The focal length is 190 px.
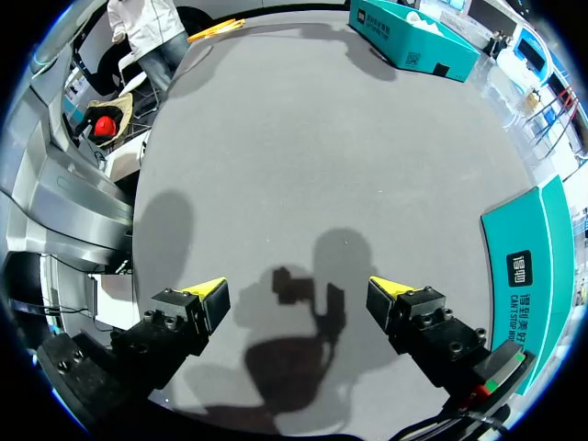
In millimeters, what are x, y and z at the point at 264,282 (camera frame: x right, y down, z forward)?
(-42, 88, 228)

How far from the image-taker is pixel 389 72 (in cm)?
34.4

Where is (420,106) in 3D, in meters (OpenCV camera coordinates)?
(0.257, -0.222, 0.306)

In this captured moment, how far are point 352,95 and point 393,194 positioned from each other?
212mm

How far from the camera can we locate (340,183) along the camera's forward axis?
0.860ft

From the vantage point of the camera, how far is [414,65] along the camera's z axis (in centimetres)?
33.0

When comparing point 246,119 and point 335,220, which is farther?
point 246,119

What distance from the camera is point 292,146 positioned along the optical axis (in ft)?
0.93

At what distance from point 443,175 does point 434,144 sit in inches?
2.48

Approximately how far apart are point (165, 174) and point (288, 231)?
0.25m

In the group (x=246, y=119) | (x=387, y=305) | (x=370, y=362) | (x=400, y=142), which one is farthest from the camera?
(x=246, y=119)

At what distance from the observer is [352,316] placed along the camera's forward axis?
0.686 feet

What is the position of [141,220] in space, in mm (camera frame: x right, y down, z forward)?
(-276, 17, 263)

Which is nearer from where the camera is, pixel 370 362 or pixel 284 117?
pixel 370 362

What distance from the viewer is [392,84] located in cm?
32.7

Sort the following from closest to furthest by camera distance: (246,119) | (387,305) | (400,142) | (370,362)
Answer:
(387,305) < (370,362) < (400,142) < (246,119)

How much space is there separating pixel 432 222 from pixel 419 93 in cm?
30.9

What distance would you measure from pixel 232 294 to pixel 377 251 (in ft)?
0.63

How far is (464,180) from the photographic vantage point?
25.2 cm

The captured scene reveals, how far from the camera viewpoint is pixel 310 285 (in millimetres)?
225

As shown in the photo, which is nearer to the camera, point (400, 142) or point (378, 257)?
point (378, 257)

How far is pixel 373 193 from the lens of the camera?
0.838 feet

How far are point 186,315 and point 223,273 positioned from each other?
187 mm
